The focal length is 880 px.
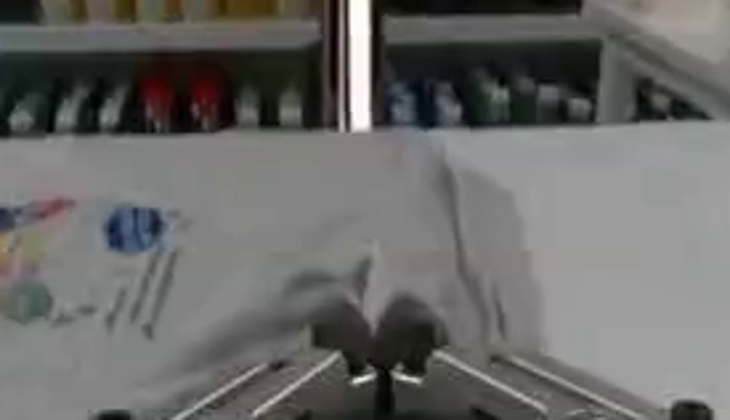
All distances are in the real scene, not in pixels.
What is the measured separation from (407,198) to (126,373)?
9.01 inches

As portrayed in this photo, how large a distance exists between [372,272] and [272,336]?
70 mm

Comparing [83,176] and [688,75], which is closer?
[83,176]

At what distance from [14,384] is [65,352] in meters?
0.027

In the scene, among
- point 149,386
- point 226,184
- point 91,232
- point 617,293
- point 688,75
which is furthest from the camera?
point 688,75

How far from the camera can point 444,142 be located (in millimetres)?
646

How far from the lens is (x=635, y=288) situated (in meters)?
0.448

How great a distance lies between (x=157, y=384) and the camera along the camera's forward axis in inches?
14.31

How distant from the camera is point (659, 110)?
150.2 cm

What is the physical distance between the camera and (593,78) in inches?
62.56

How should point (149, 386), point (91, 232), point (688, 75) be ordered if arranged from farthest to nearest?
point (688, 75)
point (91, 232)
point (149, 386)

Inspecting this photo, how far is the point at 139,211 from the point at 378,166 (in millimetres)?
162

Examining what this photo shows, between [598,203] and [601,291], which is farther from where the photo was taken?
[598,203]

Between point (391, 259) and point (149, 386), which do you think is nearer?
point (149, 386)

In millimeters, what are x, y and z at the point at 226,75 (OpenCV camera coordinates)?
(-239, -232, 1504)

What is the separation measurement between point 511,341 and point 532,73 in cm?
125.4

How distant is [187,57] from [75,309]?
1.163 meters

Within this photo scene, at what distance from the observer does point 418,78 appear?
1.618 m

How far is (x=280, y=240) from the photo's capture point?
19.16 inches

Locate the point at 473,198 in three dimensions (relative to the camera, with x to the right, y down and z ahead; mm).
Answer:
(67, -8, 549)

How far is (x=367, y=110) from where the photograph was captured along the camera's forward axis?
4.326 feet

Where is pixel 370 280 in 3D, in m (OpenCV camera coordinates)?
(0.002, 0.034, 0.437)

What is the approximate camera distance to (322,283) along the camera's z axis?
0.440 m
